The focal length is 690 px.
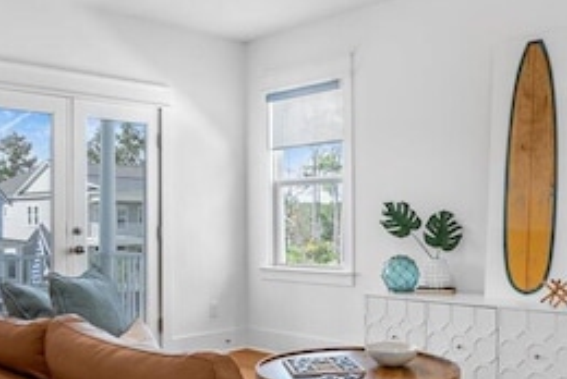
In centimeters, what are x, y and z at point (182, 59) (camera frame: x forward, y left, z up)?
(549, 79, 101)

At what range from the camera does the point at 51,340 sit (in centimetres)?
204

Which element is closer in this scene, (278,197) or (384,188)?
(384,188)

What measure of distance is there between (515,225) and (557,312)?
629 millimetres

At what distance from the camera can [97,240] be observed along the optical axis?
16.0 ft

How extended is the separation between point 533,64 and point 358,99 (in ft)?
4.46

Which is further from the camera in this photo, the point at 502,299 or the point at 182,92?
the point at 182,92

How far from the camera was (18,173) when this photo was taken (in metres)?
4.51

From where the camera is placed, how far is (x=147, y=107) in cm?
523

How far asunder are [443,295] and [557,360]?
81cm

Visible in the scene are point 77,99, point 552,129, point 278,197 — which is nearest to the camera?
point 552,129

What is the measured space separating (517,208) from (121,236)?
2759mm

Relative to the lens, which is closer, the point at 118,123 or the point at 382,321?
the point at 382,321

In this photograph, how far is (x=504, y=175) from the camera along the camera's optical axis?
4.05m

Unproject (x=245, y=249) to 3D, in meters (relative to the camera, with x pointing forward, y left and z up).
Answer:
(5.86, 0.32, -0.52)

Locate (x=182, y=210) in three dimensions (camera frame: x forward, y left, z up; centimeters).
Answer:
(542, 79, -17)

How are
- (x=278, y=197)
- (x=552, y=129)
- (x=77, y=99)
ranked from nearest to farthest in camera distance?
(x=552, y=129) < (x=77, y=99) < (x=278, y=197)

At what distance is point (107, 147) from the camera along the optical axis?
499 centimetres

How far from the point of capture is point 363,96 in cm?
500

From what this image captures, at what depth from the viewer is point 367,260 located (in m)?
4.92

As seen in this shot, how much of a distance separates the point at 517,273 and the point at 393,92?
1.57 meters

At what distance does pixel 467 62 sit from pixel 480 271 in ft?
4.32

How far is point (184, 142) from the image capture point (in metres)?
5.46
